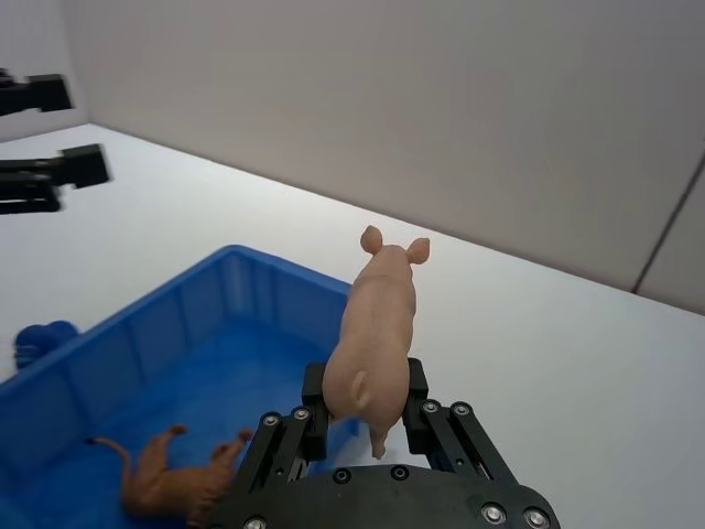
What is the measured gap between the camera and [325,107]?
1.917ft

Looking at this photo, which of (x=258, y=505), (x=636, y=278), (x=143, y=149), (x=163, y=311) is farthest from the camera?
(x=143, y=149)

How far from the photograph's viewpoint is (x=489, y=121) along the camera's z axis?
49.3cm

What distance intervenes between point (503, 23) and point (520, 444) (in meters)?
0.398

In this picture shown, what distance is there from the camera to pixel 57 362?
0.259 m

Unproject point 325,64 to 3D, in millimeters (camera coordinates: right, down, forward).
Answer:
(-32, -257, 553)

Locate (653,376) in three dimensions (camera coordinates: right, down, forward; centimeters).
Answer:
(27.0, 9.9, 38.3)

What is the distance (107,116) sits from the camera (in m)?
0.818

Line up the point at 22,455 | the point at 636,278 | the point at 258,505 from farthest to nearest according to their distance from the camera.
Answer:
the point at 636,278 → the point at 22,455 → the point at 258,505

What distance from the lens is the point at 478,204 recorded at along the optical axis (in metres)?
0.551

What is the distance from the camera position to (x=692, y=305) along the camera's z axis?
19.16 inches

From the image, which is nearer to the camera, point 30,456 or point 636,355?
point 30,456

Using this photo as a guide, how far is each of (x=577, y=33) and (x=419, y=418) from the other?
431 mm

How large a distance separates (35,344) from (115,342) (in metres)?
0.075

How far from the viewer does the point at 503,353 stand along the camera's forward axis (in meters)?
0.398

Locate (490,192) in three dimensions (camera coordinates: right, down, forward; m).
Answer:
(0.173, -0.090, 0.535)

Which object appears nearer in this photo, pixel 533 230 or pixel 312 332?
pixel 312 332

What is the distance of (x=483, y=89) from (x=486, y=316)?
0.820 feet

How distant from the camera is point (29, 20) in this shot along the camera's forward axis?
69.6 centimetres

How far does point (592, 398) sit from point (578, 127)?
275mm

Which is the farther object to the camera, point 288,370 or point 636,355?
point 636,355

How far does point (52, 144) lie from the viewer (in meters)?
0.744

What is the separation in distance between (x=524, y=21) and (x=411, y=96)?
0.467 feet
